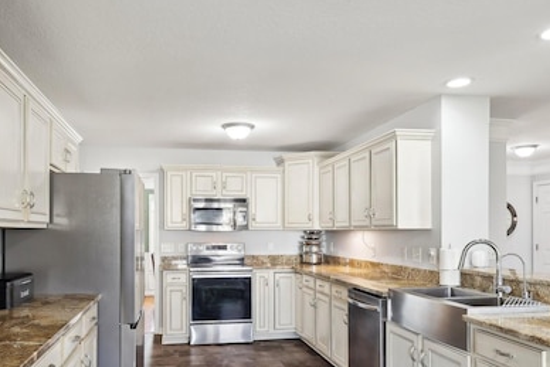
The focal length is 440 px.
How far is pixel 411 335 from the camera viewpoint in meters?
2.88

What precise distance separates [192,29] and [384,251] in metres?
3.01

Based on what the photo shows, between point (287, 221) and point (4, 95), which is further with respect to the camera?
point (287, 221)

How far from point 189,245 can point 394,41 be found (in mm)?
3712

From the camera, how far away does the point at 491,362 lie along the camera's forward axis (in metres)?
2.16

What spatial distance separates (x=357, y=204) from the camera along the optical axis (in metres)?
4.35

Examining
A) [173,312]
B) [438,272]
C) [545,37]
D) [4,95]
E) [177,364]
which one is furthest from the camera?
[173,312]

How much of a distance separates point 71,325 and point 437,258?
2.76 m

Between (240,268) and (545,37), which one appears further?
(240,268)

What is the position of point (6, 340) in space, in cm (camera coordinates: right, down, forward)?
(-111, 65, 169)

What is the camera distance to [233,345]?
198 inches

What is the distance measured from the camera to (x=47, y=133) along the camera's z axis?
284 cm

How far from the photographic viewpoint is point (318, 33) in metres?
2.50

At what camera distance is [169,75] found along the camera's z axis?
3.10 m

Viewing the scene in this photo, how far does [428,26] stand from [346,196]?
236cm

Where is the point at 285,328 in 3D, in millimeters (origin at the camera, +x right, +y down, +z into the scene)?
(125, 1797, 5294)

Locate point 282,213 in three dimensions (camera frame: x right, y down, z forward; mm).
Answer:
(88, 393, 5589)

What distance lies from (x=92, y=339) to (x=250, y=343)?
2722mm

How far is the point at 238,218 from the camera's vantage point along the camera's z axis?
216 inches

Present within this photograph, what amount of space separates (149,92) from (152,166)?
2347 mm

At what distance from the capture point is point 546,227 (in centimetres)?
716

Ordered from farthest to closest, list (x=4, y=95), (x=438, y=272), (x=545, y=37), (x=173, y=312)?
(x=173, y=312), (x=438, y=272), (x=545, y=37), (x=4, y=95)

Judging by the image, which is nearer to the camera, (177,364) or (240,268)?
(177,364)
